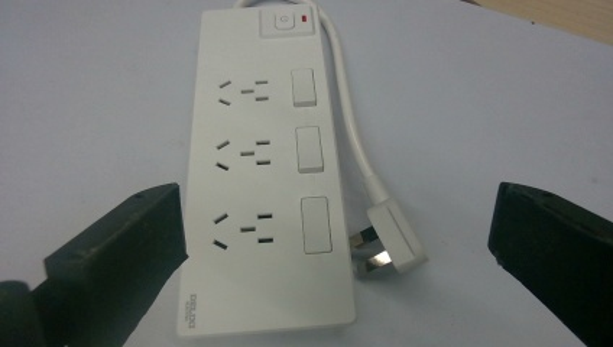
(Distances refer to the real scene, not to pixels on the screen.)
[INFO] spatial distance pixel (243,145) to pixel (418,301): 0.131 m
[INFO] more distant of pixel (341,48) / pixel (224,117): pixel (341,48)
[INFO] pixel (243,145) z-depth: 0.183 m
